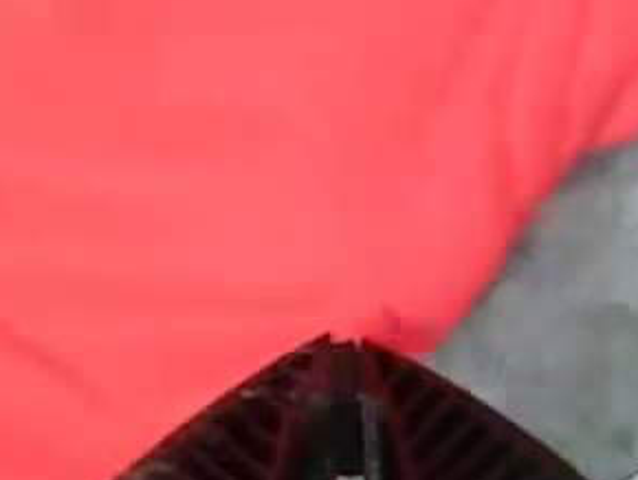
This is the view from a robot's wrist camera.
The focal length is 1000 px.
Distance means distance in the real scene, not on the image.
[request] Now find how far pixel <392, 221> is from pixel <194, 423>.
[reply] 4.3 centimetres.
[request] How far are pixel <542, 23> and pixel <326, 25> from each other?
[reply] 2.8 centimetres.
[request] Estimate the distance between the camera and pixel <392, 221>.
[reply] 14.1 centimetres.
